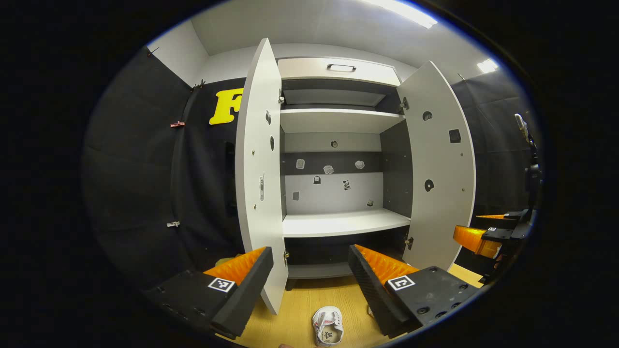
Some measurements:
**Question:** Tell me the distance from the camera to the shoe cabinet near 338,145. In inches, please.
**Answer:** Around 29.1 inches.

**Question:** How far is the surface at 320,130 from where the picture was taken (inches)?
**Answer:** 27.7 inches, roughly.

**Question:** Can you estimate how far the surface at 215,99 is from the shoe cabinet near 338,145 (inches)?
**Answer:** The distance is about 35.3 inches.

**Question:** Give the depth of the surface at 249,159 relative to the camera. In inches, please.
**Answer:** Around 8.7 inches.

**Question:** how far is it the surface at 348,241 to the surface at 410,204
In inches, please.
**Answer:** They're about 14.4 inches apart.

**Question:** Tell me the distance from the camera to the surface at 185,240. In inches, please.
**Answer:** The camera is 26.0 inches from the surface at 185,240.

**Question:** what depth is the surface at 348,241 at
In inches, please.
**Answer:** It's roughly 26.5 inches from the lens.

